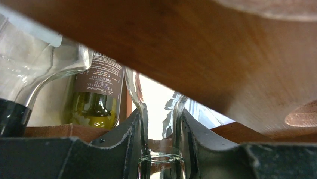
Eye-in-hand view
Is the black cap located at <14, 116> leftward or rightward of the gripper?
My answer: left.

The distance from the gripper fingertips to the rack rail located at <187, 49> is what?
About 112 mm.

